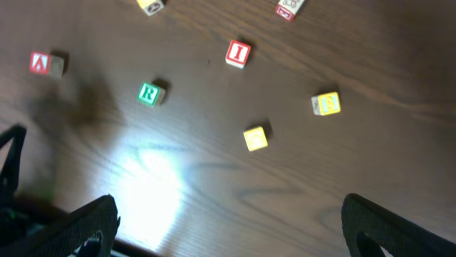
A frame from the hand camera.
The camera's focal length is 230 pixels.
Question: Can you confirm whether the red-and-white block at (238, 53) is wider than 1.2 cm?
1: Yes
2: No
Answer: 1

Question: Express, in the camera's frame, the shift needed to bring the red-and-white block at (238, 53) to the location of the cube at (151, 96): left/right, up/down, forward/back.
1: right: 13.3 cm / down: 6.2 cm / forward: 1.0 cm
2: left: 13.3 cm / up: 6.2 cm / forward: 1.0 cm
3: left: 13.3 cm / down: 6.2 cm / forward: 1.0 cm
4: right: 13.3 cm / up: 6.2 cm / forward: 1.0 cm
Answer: 3

